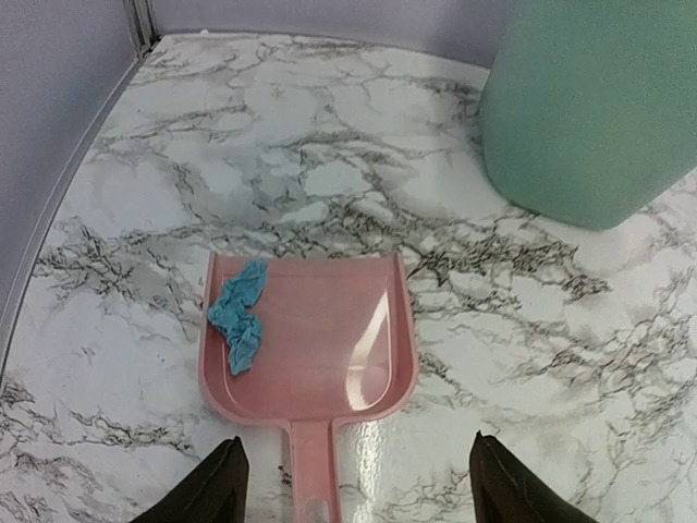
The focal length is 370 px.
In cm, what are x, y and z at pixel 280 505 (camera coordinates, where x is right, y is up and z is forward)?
(-4.9, -15.4, 20.3)

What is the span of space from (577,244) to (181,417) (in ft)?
1.251

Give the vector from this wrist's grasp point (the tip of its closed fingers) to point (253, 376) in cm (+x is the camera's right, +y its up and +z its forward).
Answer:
(-7.1, -2.0, 14.5)

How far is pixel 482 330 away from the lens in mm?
273

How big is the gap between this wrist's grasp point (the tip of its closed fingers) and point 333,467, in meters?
0.144

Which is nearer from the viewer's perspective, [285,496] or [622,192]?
[285,496]

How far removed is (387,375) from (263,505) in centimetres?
12.5

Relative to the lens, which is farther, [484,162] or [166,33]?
[166,33]

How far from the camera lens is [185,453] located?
0.208 meters

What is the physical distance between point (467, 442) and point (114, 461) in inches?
9.95

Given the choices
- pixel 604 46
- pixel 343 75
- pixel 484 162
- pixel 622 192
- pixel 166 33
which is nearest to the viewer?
pixel 604 46

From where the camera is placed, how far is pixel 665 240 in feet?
1.170

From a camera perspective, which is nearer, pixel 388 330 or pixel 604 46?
pixel 604 46

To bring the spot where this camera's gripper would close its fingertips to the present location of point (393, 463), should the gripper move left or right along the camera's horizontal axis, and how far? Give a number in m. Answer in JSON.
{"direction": "right", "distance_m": 0.025}

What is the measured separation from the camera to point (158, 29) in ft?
1.361

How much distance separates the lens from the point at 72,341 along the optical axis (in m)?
0.225

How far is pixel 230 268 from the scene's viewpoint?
264 mm

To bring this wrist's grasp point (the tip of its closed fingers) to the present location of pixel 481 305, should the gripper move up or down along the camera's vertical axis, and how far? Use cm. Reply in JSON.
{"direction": "up", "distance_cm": 2.4}

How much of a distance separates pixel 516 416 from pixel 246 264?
22.8 centimetres

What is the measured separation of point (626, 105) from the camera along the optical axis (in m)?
0.186

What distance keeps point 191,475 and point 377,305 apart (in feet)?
0.685

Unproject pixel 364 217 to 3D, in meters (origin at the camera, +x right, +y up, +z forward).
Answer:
(0.007, 0.043, 0.303)

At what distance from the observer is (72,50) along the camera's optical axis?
28.8 cm

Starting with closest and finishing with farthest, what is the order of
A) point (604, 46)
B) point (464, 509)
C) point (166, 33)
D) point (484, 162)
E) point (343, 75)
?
1. point (604, 46)
2. point (464, 509)
3. point (484, 162)
4. point (343, 75)
5. point (166, 33)

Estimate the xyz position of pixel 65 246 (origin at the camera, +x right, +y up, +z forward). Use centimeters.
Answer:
(-25.6, 1.9, 25.5)

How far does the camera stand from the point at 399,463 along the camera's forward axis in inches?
8.85

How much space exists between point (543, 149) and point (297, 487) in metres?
0.309
